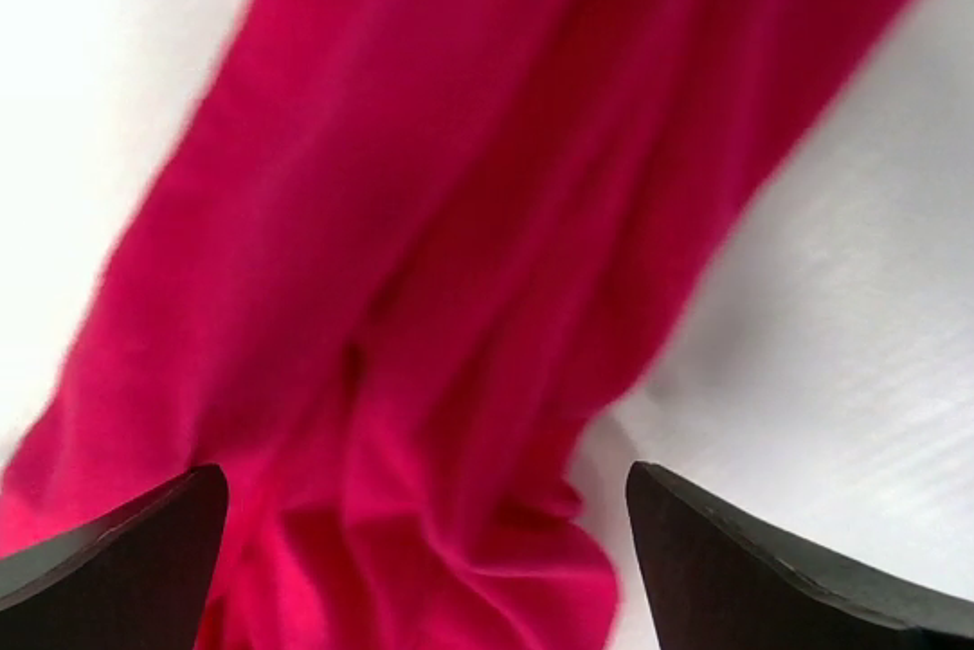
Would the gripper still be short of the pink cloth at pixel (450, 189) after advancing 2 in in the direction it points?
no
